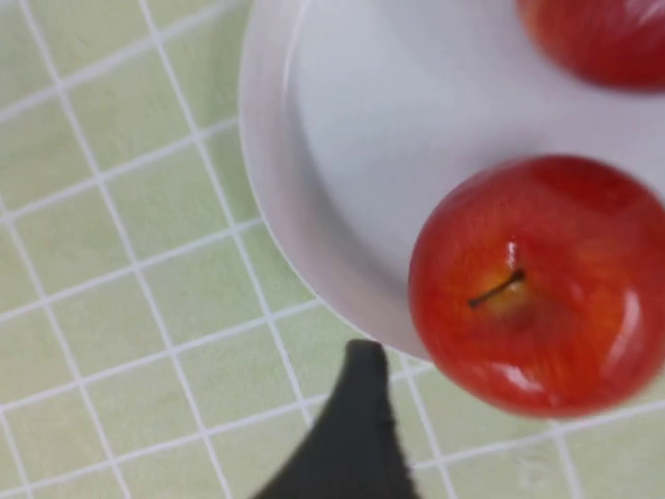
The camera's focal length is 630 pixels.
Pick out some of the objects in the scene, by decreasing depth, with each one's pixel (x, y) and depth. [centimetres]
- white plate: [357, 117], 24.2 cm
- red apple: [536, 285], 17.2 cm
- red apple: [620, 44], 16.5 cm

